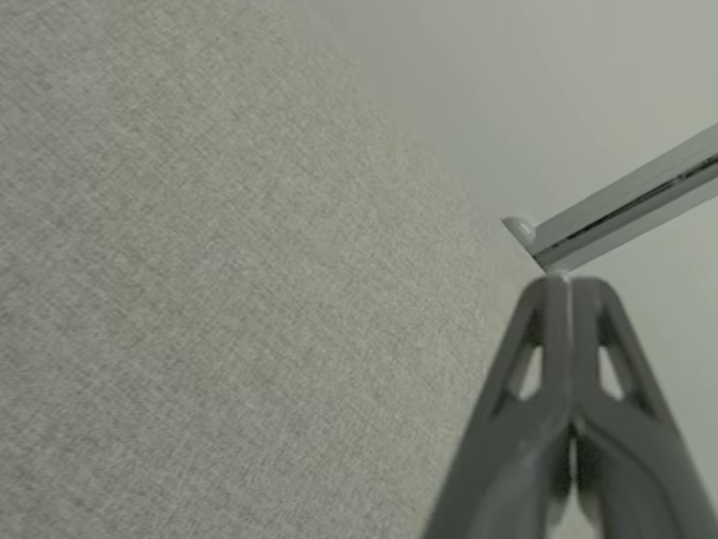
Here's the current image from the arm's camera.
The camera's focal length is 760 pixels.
> Which is further into the scene, the surface at (652, 90) or the surface at (152, 385)?
The surface at (652, 90)
> 5.4 inches — is the surface at (119, 169) closer than that to the camera?
No
> How far is the surface at (321, 439) from where the picture was taken (inches)?
9.7 inches
> Which one is closer up, the surface at (505, 102) or the surface at (19, 178)?
The surface at (19, 178)
